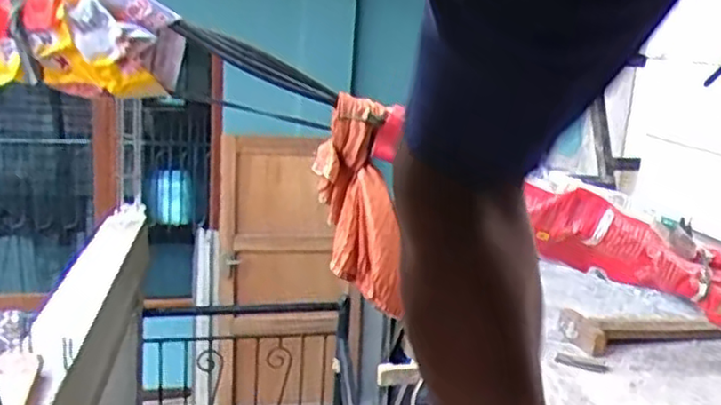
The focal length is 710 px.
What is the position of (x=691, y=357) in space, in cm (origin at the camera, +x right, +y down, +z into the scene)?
(72.4, 34.0, 155.7)

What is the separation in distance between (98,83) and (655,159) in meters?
1.46

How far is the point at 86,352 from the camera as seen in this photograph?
1.73m

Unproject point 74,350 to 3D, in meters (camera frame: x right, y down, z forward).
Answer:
(-0.680, 0.352, 1.687)

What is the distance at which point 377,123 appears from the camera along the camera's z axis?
1.37 m

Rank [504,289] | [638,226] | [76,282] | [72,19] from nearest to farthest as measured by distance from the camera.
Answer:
[504,289], [72,19], [638,226], [76,282]

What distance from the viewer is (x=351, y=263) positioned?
141.5 centimetres

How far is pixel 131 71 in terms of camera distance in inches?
49.70

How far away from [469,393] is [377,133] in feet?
3.36

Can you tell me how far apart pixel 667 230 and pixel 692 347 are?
338 mm

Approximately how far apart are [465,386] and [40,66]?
1107 mm

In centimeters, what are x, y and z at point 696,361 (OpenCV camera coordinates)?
(72.9, 34.4, 154.3)

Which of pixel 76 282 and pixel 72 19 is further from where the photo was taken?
pixel 76 282

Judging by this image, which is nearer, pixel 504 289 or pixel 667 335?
pixel 504 289

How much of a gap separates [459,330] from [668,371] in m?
1.30

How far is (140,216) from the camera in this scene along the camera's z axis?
2764 millimetres

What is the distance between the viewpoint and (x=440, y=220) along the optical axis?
0.41 m

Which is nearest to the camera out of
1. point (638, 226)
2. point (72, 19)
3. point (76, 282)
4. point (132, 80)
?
point (72, 19)

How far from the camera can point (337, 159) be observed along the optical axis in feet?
4.44

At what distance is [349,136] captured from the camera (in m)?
1.35

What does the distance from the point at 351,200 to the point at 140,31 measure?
49.3 centimetres

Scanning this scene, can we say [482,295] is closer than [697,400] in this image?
Yes

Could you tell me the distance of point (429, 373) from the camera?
15.33 inches
